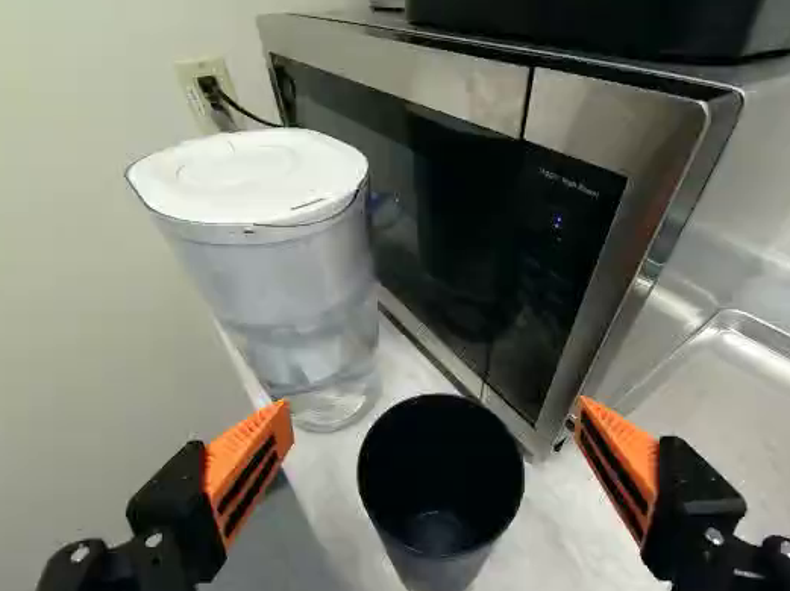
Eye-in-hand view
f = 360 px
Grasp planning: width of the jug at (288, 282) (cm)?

~12.8 centimeters

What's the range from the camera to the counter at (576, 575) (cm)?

~29.0 centimeters

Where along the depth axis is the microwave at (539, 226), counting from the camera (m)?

~0.215 meters

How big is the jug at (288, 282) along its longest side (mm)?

~250 millimeters

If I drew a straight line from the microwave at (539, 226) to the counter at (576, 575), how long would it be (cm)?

~27.8 centimeters

